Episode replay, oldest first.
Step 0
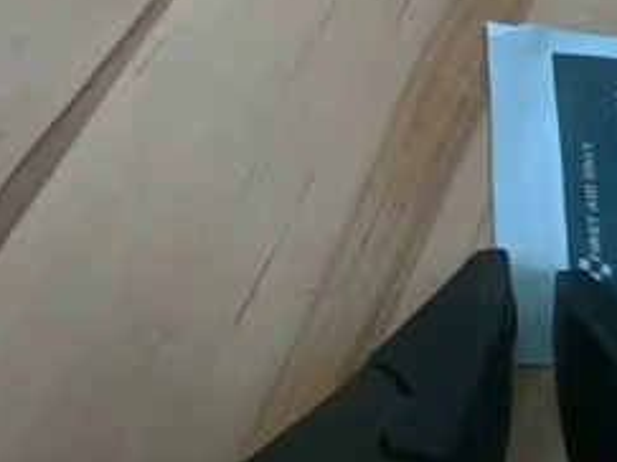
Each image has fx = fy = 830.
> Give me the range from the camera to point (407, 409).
0.069 metres
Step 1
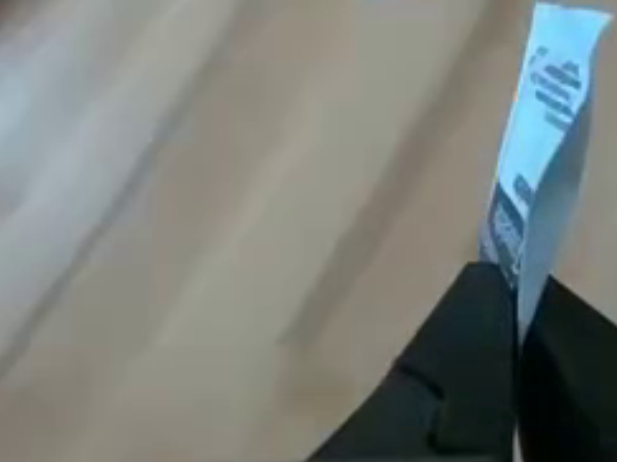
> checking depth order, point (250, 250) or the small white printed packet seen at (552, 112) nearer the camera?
the small white printed packet seen at (552, 112)
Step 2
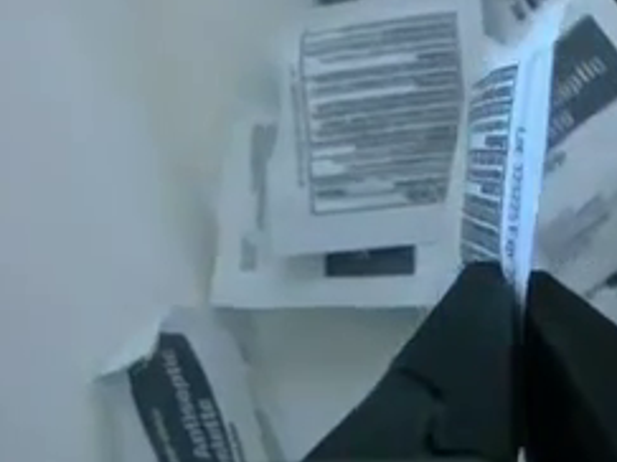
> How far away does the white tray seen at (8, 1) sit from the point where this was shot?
0.168 metres
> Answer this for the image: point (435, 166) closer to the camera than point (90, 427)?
no
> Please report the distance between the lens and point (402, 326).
0.177 metres
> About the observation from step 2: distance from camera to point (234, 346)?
0.187 metres
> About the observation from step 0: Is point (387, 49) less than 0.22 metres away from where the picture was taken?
yes
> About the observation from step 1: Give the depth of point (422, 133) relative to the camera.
0.305 metres
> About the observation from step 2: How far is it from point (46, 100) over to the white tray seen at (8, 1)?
0.022 metres
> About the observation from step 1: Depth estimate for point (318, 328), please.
0.293 metres
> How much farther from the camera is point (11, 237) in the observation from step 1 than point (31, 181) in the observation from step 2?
0.196 metres
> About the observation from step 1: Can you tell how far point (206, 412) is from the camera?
0.296 metres
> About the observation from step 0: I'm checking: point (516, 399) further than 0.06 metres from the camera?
yes
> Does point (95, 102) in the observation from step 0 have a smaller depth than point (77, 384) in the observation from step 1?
yes
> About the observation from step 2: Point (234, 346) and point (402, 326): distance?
0.037 metres
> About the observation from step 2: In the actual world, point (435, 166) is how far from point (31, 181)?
0.076 metres
